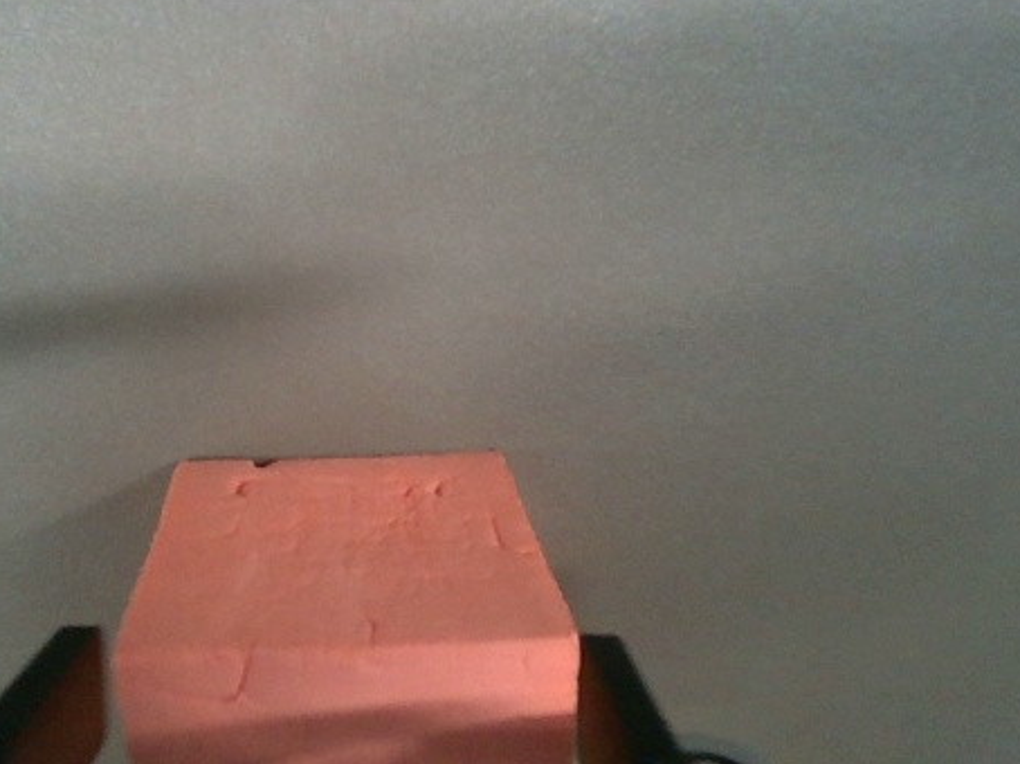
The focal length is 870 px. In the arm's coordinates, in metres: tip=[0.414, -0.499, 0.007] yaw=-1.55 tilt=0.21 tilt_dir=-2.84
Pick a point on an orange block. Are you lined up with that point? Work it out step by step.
Orange block: at (344, 664)
Spot straight below the gripper: (340, 648)
Error right in the picture ≈ 0.002 m
Error up in the picture ≈ 0.037 m
Picture right, in the arm's axes = (cos(yaw), sin(yaw)) = (cos(-1.55), sin(-1.55)) = (0.021, -1.000)
Picture up, in the arm's axes = (-sin(yaw), cos(yaw)) = (1.000, 0.021)
Move = error right · picture right + error up · picture up = 0.002 · (0.021, -1.000) + 0.037 · (1.000, 0.021) = (0.037, -0.001) m
New position = tip + move = (0.414, -0.499) + (0.037, -0.001) = (0.451, -0.500) m
Distance to move = √(0.037² + (-0.001)²) = 0.037 m
Lined up (within 0.02 m)? 0.037 ≥ 0.02, so no
